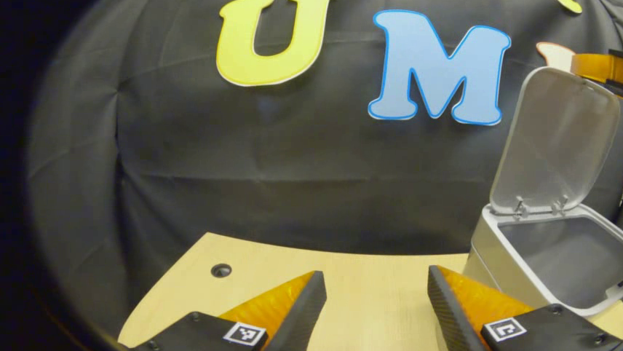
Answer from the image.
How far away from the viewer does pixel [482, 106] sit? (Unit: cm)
45 cm

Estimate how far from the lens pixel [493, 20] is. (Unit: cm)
36 cm

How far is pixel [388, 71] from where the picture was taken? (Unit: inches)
19 in

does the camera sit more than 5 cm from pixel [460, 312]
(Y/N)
Y

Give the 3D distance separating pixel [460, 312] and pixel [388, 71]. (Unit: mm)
553 mm

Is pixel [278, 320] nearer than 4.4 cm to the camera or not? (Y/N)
N

